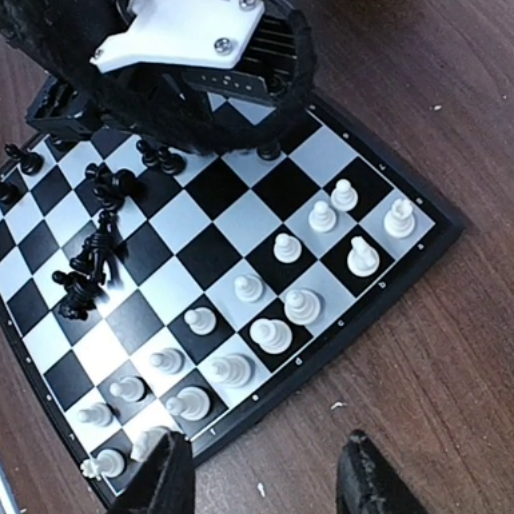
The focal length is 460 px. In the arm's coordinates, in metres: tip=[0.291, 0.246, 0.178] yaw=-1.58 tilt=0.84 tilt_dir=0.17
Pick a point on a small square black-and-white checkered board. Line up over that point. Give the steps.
Small square black-and-white checkered board: at (200, 228)
Spot straight below the gripper: (318, 416)
Gap right in the picture ≈ -0.066 m
Gap up in the picture ≈ 0.115 m
Picture right, in the arm's axes = (cos(yaw), sin(yaw)) = (cos(-1.58), sin(-1.58)) = (-0.009, -1.000)
Picture up, in the arm's axes = (-sin(yaw), cos(yaw)) = (1.000, -0.009)
Move = gap right × picture right + gap up × picture up = -0.066 × (-0.009, -1.000) + 0.115 × (1.000, -0.009) = (0.116, 0.065) m
Target = tip + move = (0.291, 0.246) + (0.116, 0.065) = (0.407, 0.311) m
Distance to move = √(0.116² + 0.065²) = 0.133 m
Lined up already (within 0.02 m)? 0.133 ≥ 0.02, so no
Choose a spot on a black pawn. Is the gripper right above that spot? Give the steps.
Black pawn: at (7, 192)
Spot straight below the gripper: (318, 416)
Gap right in the picture ≈ -0.232 m
Gap up in the picture ≈ 0.157 m
Picture right, in the arm's axes = (cos(yaw), sin(yaw)) = (cos(-1.58), sin(-1.58)) = (-0.009, -1.000)
Picture up, in the arm's axes = (-sin(yaw), cos(yaw)) = (1.000, -0.009)
Move = gap right × picture right + gap up × picture up = -0.232 × (-0.009, -1.000) + 0.157 × (1.000, -0.009) = (0.159, 0.231) m
Target = tip + move = (0.291, 0.246) + (0.159, 0.231) = (0.450, 0.477) m
Distance to move = √(0.159² + 0.231²) = 0.280 m
Lined up (within 0.02 m)? 0.280 ≥ 0.02, so no
